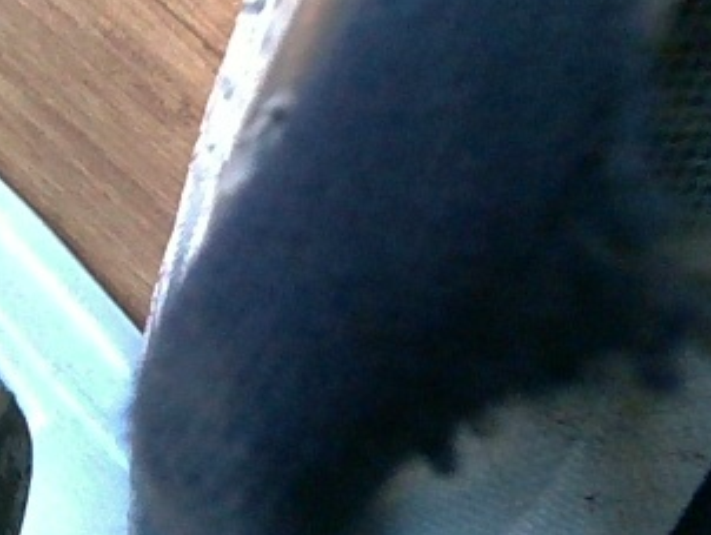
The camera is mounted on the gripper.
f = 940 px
### Between point x=116, y=48 and point x=121, y=302, what's closest to the camera?
Point x=116, y=48 is nearer the lens.

### Length of the straight line joining point x=125, y=57 and point x=133, y=316?
It's about 0.049 m.

### Let me know the depth of point x=133, y=316.
0.173 m.

### For this image, is point x=78, y=243 less than 0.41 m away from the camera? Answer yes or no.
Yes

### What distance is point x=114, y=210 from the camera at?
Approximately 0.164 m.

### Camera distance of point x=453, y=524?
Point x=453, y=524 sits about 0.123 m away.

